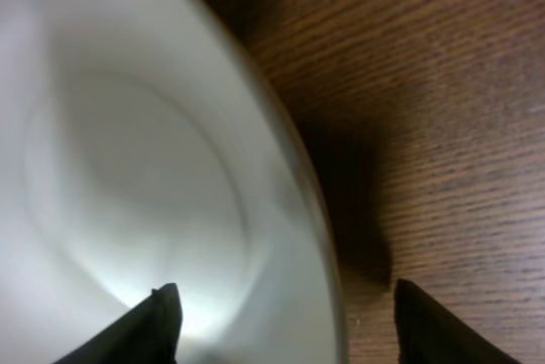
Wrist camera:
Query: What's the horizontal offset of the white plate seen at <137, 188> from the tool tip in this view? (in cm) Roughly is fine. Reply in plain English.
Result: 6 cm to the left or so.
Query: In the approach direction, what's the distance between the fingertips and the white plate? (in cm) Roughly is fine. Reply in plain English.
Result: About 5 cm along the axis.
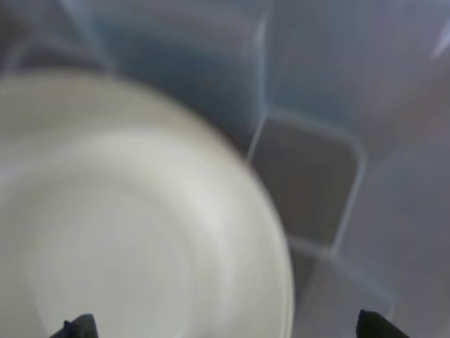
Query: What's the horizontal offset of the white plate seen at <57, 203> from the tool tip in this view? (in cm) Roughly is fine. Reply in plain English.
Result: 9 cm to the left or so.
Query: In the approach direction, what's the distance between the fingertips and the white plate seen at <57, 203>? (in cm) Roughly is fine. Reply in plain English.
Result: About 12 cm along the axis.
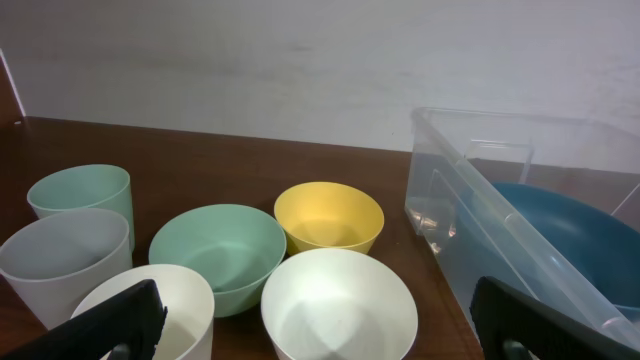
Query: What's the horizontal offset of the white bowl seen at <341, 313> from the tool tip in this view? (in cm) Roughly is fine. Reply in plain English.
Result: 2 cm to the right or so.
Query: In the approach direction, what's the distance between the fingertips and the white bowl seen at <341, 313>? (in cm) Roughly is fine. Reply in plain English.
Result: About 14 cm along the axis.
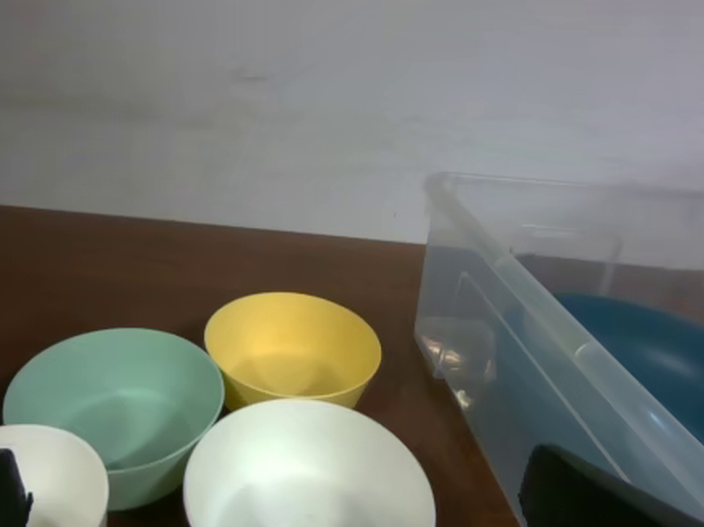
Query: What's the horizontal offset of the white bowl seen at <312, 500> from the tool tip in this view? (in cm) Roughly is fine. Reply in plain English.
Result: 2 cm to the right or so.
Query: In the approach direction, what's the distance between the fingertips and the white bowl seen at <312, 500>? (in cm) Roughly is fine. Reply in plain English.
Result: About 14 cm along the axis.
